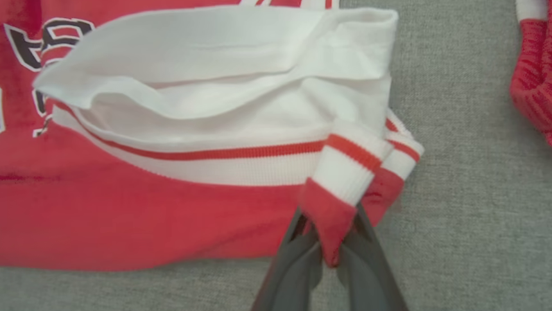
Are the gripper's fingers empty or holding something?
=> They are holding a pinched-up bit of fabric.
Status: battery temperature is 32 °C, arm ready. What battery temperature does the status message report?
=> 32 °C
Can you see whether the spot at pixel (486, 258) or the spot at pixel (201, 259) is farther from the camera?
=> The spot at pixel (201, 259) is further away.
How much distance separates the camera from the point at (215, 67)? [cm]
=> About 15 cm.
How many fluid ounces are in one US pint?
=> 16 fluid ounces
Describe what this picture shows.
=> A gripper pinches the striped ribbed edge of a red and white garment lying on a grey textured surface.
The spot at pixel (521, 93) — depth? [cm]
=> Close to 10 cm.
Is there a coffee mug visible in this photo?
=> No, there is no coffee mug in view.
